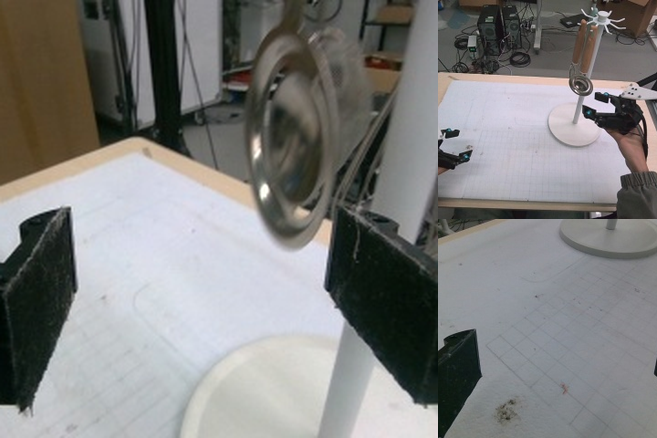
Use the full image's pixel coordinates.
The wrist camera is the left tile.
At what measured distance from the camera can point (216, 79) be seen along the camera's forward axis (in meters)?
2.595

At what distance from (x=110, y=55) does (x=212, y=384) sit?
216.0cm

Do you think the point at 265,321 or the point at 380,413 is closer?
the point at 380,413

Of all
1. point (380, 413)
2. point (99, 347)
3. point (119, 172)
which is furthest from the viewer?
point (119, 172)

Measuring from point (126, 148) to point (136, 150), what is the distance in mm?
20

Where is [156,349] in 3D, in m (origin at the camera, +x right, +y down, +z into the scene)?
(-0.060, 0.123, 0.369)

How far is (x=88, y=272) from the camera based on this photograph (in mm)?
458

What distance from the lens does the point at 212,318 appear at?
402 mm

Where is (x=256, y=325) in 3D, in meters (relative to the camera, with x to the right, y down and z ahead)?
(0.035, 0.104, 0.395)

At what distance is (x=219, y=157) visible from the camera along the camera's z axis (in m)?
2.239

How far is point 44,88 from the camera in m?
1.802

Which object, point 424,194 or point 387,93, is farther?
point 387,93

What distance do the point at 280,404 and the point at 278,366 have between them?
35mm

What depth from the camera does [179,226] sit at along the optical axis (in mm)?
535

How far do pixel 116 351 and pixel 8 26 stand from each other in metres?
1.752

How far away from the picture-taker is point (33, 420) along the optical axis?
30.8 cm

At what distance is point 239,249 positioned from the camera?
0.495 meters
